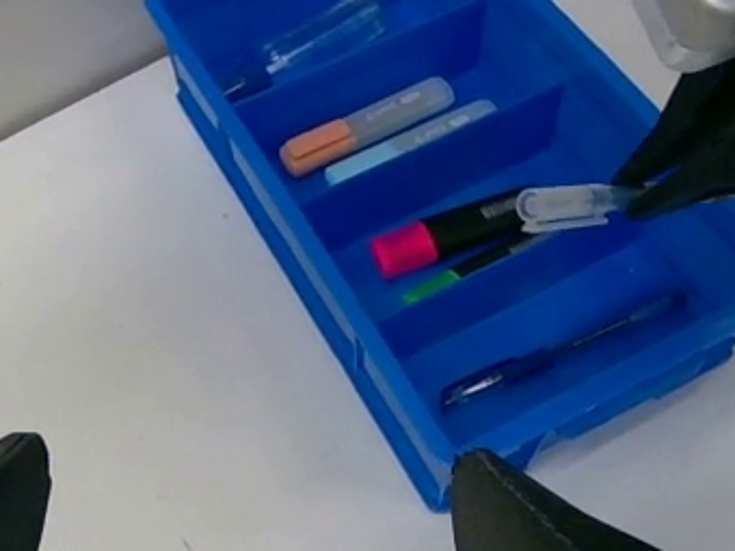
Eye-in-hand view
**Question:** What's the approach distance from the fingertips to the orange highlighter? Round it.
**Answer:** 0.35 m

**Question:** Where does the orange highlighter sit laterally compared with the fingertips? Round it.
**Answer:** right: 0.04 m

